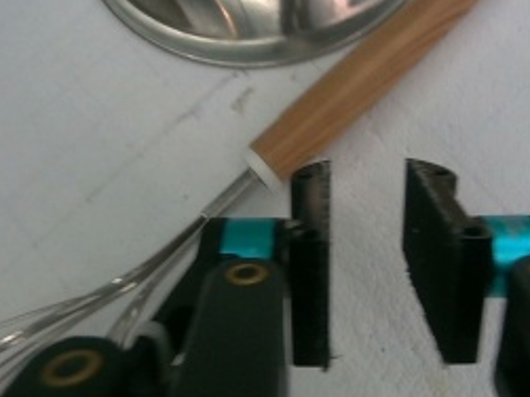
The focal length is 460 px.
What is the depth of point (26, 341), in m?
0.154
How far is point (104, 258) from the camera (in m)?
0.157
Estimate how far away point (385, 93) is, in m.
0.147
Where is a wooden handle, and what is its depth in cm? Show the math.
Position in the image: (347, 91)
Edges: (373, 32), (406, 70)
Apparent span = sqrt((406 - 373)**2 + (70 - 32)**2) = 50 px
Actual span ~ 1.6 cm
Distance from the camera = focal length * actual span / apparent span = 460 * 1.6 / 50 = 14.7 cm
